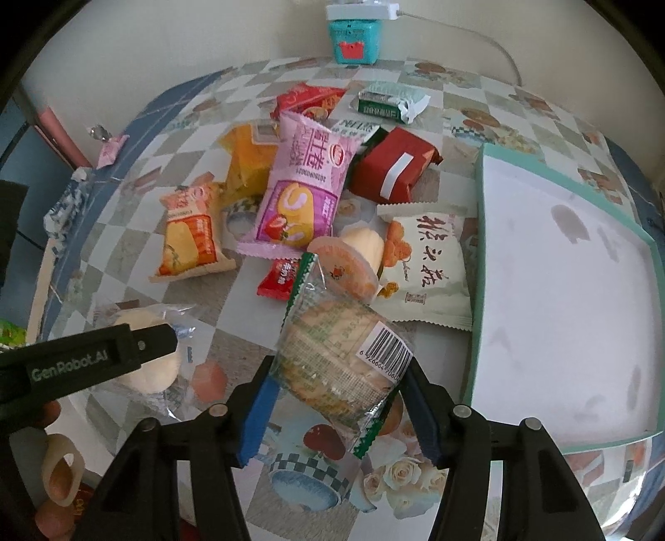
closer to camera (the spot at (x=464, y=182) vs the spot at (x=196, y=100))	The spot at (x=464, y=182).
the cracker pack at (x=332, y=357) vs the spot at (x=469, y=198) farther	The spot at (x=469, y=198).
larger camera distance the spot at (x=246, y=339) or the spot at (x=403, y=473)	The spot at (x=246, y=339).
